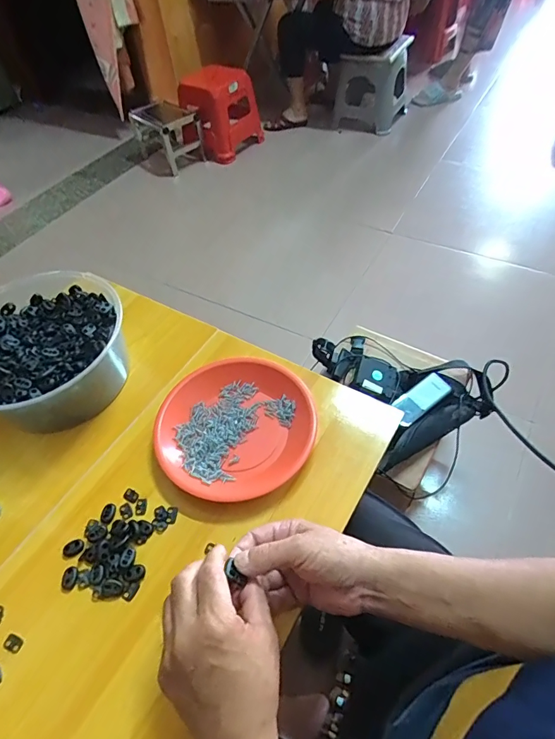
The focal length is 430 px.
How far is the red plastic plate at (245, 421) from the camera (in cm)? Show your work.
Opposite edges: (153, 429), (317, 429)
Actual size ≈ 20.3 cm
Size in pixels = 317 - 153 = 164 px
Depth = focal length × actual size / size in pixels = 430 × 20.3 / 164 = 53.2 cm
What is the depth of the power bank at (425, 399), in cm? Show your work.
Opposite edges: (399, 425), (450, 385)
Actual size ≈ 12.4 cm
Size in pixels = √((450 - 399)² + (425 - 385)²) = 65 px
Depth = focal length × actual size / size in pixels = 430 × 12.4 / 65 = 82.0 cm
